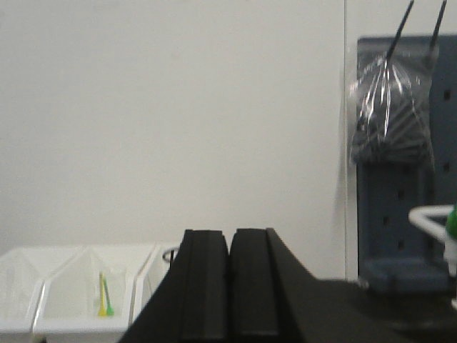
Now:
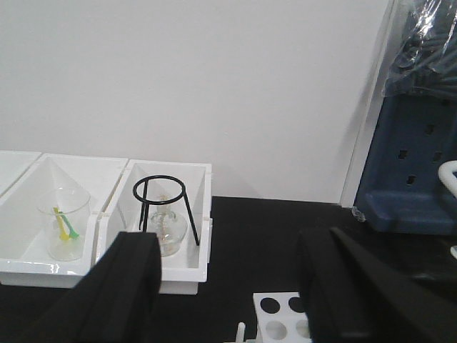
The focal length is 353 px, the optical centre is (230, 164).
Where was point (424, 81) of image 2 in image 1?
[378, 150]
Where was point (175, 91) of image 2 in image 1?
[191, 186]
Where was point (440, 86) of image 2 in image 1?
[392, 156]
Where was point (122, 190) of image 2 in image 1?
[152, 263]
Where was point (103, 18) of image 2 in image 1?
[138, 139]
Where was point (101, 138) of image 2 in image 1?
[132, 232]
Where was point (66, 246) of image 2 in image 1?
[102, 319]
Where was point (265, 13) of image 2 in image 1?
[253, 123]
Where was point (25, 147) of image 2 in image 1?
[69, 247]
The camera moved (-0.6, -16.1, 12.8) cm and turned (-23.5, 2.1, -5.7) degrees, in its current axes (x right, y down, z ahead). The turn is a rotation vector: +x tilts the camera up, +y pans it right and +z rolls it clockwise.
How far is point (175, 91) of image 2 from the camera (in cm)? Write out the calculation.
Same point in image 1: (191, 186)
Lens distortion: small
With the camera's turn undone = (191, 186) rotated by (23.5, -2.1, 5.7) degrees = (180, 31)
Disparity in y = 31 - 91 = -60 px
Pixels from centre = 31 - 164 = -133 px
Depth = (focal length × move down - pixels from centre × move ahead) / disparity = (353 × (-16.1) - (-133) × 12.8) / (-60) = (-5683.3 - (-1702.4)) / (-60) = -3980.9 / (-60) = 66.3 cm
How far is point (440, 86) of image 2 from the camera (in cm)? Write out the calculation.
Same point in image 1: (392, 156)
Lens distortion: small
With the camera's turn undone = (392, 156) rotated by (23.5, -2.1, 5.7) degrees = (398, 20)
Disparity in y = 20 - 86 = -66 px
Pixels from centre = 20 - 164 = -144 px
Depth = (focal length × move down - pixels from centre × move ahead) / disparity = (353 × (-16.1) - (-144) × 12.8) / (-66) = (-5683.3 - (-1843.2)) / (-66) = -3840.1 / (-66) = 58.2 cm
